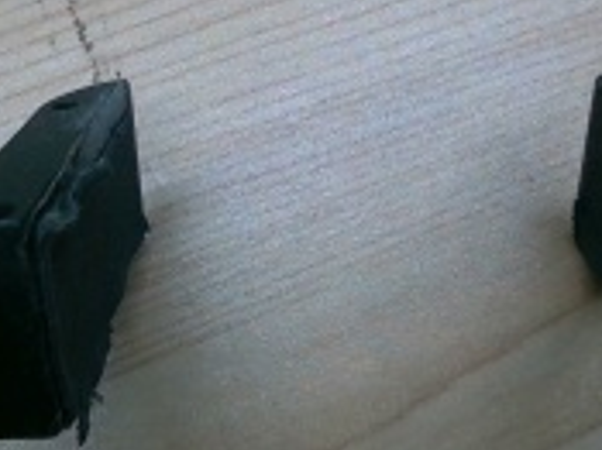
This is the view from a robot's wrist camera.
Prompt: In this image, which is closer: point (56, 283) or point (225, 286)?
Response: Point (56, 283)

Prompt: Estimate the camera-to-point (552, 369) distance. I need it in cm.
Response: 10.3 centimeters

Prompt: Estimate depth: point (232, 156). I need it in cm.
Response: 11.4 centimeters

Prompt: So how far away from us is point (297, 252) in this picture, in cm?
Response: 10.9 centimeters

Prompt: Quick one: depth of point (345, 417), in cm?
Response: 10.1 centimeters

